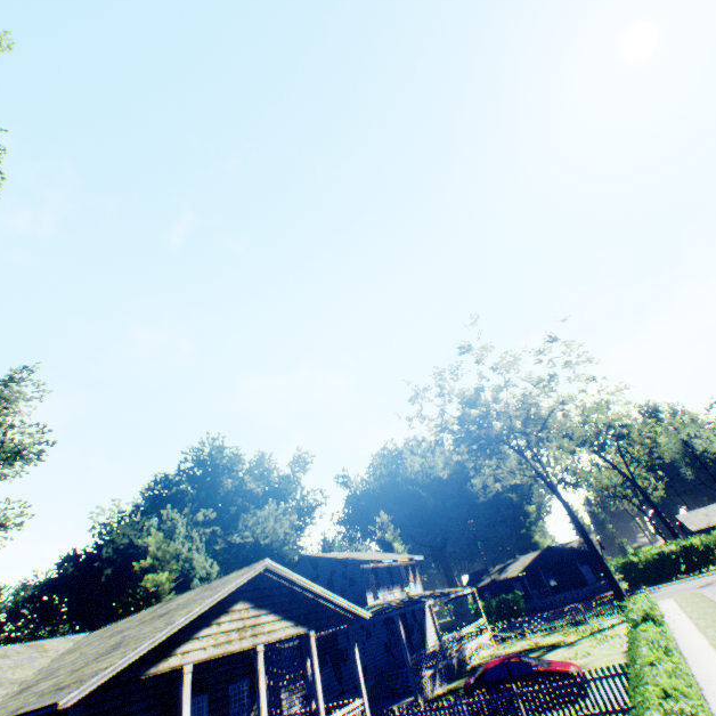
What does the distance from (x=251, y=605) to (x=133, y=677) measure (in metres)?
3.77

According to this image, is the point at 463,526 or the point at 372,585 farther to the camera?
the point at 463,526

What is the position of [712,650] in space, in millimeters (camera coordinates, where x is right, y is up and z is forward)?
(14187, -11829, 14515)

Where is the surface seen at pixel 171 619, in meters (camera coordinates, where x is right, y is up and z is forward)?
(-4.88, -6.92, 9.53)

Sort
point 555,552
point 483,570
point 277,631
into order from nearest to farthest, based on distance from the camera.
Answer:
point 277,631, point 555,552, point 483,570

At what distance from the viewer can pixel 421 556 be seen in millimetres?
35888

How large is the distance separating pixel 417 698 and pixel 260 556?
25645 mm

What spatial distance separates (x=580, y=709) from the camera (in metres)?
11.8

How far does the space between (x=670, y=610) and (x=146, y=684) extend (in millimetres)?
30626

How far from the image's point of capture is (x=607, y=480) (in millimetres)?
71970

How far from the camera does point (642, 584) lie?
40618mm

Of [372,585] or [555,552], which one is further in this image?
[555,552]

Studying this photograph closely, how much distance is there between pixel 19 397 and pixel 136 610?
23.2m

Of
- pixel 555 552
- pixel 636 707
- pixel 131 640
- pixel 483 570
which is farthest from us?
pixel 483 570

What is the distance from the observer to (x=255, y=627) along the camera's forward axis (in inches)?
450

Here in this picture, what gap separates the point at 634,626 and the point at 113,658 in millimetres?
20133

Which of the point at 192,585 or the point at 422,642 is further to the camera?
the point at 192,585

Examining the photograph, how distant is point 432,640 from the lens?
1284 inches

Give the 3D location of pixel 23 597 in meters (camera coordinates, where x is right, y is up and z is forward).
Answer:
(-34.99, -25.39, 38.16)

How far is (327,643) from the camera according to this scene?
2289 centimetres

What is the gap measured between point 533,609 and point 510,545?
24013mm

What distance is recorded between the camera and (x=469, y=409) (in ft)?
110

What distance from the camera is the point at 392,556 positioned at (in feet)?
110
